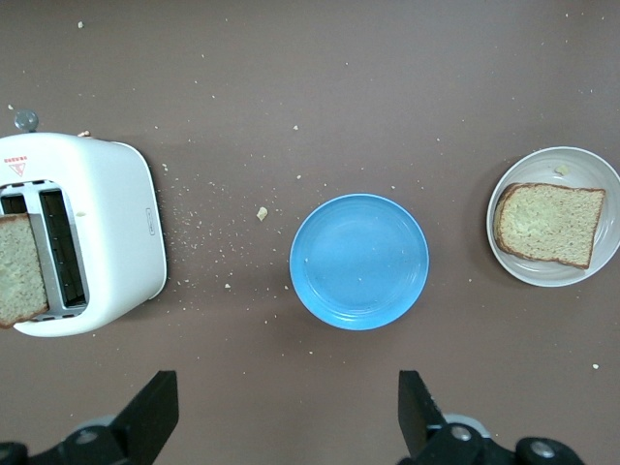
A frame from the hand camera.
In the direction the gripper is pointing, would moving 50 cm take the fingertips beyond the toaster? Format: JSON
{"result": true}
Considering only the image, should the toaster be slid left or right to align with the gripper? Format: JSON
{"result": "right"}
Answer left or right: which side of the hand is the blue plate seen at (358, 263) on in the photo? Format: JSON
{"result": "right"}
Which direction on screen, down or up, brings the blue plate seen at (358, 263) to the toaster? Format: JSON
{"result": "up"}
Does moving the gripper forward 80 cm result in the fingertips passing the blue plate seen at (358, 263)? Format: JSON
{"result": true}
